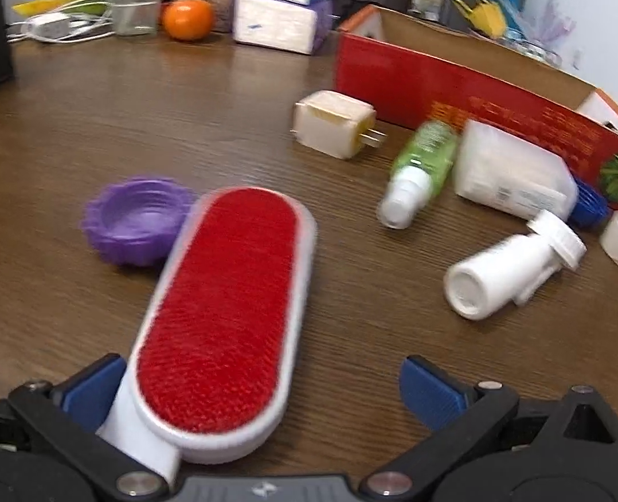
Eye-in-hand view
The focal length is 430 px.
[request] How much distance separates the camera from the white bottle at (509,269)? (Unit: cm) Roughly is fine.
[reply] 20 cm, roughly.
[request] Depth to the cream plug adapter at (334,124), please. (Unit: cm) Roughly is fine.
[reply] Depth: 28 cm.
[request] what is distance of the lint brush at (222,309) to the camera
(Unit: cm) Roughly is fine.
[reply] 15 cm or so.
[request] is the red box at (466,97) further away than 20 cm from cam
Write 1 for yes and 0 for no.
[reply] 1
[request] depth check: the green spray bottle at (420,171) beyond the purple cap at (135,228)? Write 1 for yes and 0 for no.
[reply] 1
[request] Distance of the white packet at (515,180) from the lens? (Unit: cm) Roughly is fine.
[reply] It's roughly 26 cm from the lens.
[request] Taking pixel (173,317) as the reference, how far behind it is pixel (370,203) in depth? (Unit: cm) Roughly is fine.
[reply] Depth difference is 12 cm.
